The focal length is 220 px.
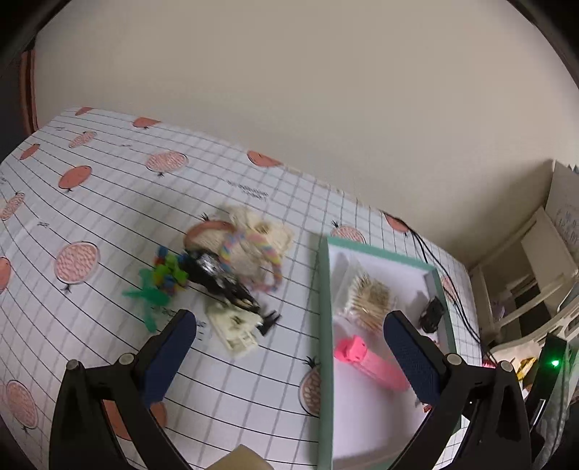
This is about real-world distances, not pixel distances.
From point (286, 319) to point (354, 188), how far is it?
338 millimetres

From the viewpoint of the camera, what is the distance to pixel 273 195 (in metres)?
0.34

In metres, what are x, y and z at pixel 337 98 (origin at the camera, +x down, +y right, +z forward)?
(-0.270, 0.089, 0.326)

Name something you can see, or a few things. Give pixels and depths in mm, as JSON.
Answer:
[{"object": "tablecloth", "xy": [109, 203], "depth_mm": 229}]

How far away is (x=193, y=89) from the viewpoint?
0.35 metres

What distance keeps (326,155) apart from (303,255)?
0.795ft

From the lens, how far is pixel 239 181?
13.00 inches

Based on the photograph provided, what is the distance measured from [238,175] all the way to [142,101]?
37.7 centimetres

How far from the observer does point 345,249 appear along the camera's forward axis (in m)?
0.30

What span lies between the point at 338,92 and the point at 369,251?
28.4 centimetres

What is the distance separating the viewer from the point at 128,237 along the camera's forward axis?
217 mm

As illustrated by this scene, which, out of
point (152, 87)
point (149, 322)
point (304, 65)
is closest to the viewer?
point (149, 322)

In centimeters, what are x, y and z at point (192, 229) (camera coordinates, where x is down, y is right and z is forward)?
(-2.4, -11.7, 25.5)

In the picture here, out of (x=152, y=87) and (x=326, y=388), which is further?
(x=152, y=87)

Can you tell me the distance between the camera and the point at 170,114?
1.278 feet

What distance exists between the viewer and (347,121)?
35.4cm

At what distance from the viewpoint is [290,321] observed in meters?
0.23

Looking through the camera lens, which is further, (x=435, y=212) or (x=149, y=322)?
(x=435, y=212)
